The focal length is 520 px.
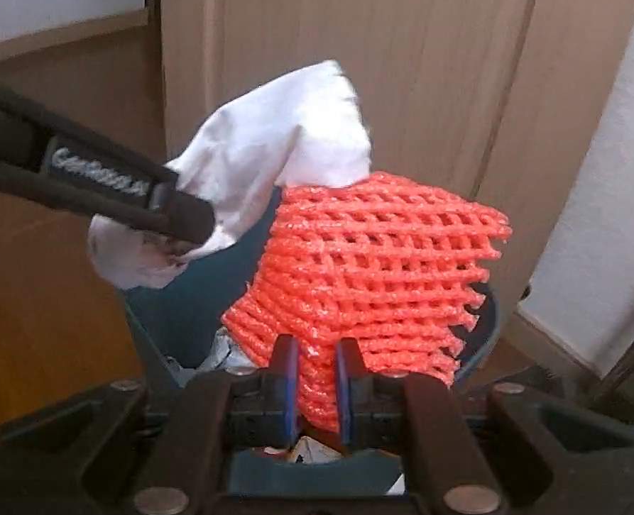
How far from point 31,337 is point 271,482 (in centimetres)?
74.0

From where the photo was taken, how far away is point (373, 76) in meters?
0.735

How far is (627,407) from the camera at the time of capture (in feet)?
2.352

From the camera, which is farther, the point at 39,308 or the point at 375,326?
the point at 39,308

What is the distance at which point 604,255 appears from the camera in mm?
735

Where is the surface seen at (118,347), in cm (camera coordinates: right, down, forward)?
(-34.2, 16.0, 86.7)

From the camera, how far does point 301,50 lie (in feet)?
2.581

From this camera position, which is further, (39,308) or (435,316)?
(39,308)

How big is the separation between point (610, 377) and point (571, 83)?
0.424 meters

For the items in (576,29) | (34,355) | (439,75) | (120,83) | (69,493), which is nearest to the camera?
(69,493)

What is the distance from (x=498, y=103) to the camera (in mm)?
642

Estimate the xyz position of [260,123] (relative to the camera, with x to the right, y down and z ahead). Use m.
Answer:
(-0.020, -0.048, 0.187)

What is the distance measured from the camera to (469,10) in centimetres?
59.9

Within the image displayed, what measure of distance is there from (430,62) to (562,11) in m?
0.201

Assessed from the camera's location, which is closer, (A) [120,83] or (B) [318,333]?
(B) [318,333]

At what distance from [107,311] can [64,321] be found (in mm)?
86

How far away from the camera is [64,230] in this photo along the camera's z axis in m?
1.061

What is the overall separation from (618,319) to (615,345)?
5.3cm

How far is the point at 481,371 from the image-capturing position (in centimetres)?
88.9

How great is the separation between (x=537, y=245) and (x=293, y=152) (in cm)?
62.3

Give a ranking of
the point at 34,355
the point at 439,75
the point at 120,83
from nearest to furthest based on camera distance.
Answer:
the point at 439,75 < the point at 34,355 < the point at 120,83

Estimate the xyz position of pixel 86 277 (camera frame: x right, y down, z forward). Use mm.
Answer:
(-450, 44, 974)

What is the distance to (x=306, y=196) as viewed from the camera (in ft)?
0.559
